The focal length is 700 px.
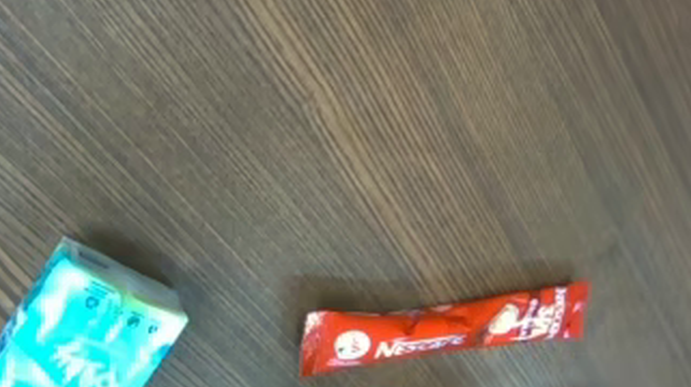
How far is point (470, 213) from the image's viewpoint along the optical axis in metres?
0.323

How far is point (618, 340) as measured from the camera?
1.281 feet

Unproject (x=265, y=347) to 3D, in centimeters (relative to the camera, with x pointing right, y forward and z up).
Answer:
(-3.5, 30.1, -6.7)

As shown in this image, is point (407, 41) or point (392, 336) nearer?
point (407, 41)

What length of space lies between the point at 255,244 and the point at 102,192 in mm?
65

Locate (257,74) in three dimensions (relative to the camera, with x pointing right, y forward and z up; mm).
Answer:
(-34, 263, 45)

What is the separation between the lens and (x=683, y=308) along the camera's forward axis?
1.325ft

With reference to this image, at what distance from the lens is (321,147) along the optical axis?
283 mm

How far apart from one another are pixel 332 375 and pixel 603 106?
0.178 meters

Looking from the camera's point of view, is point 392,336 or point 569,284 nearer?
point 392,336

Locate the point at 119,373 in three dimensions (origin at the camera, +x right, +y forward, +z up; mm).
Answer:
(-82, 247, -65)

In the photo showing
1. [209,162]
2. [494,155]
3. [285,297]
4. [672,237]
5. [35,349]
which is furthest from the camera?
[672,237]

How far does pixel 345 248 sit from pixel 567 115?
121 millimetres

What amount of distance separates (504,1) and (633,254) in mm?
160

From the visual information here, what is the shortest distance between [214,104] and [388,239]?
100 mm

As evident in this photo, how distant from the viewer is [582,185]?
0.345 meters

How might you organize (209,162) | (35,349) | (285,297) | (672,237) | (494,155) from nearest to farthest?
(35,349), (209,162), (285,297), (494,155), (672,237)

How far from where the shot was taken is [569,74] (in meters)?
0.322

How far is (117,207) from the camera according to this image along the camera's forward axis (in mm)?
257

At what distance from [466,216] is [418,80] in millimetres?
69

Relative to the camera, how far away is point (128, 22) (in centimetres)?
23.9

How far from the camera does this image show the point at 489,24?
0.297 meters

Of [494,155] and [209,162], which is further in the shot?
[494,155]
